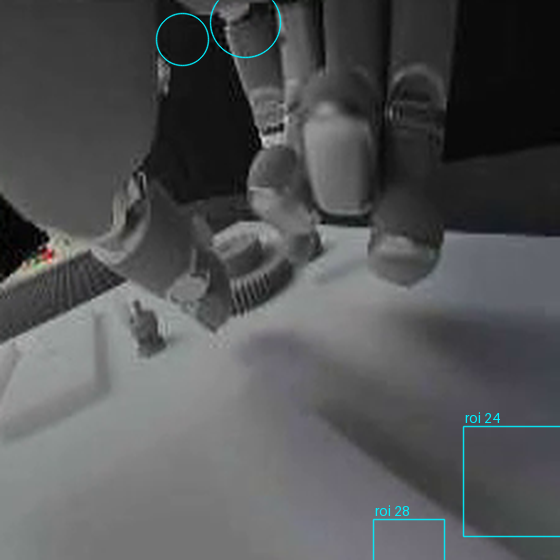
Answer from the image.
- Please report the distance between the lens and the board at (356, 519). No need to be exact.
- around 2 in
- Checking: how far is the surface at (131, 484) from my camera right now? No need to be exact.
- around 3 in
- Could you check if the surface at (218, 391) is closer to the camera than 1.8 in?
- no
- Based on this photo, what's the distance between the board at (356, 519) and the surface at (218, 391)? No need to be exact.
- around 3 in
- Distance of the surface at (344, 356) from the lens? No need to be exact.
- around 4 in
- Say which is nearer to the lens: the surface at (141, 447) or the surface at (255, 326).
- the surface at (141, 447)
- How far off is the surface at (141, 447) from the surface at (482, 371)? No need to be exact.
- around 4 in
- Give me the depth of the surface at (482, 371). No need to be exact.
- around 3 in
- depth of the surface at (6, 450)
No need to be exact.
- around 4 in
